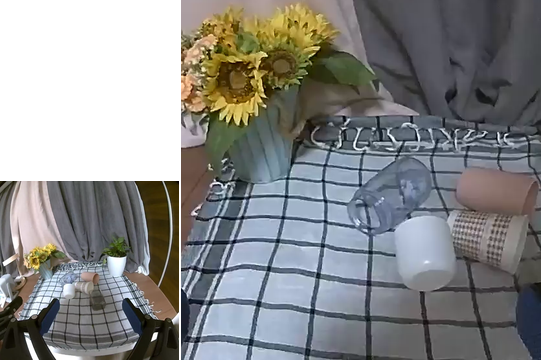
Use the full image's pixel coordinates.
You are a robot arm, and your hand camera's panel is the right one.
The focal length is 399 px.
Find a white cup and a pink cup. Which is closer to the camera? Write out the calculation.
White cup: pixel (424, 253), depth ≈ 40.8 cm
Pink cup: pixel (496, 190), depth ≈ 50.6 cm
Depths: 40.8 < 50.6
Closer: white cup
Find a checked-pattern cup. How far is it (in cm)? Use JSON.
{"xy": [488, 239], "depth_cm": 43.1}
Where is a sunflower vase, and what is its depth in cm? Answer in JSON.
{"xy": [260, 148], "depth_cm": 59.2}
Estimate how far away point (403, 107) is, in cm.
75.4
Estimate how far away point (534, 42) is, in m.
0.590
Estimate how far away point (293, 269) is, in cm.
45.9
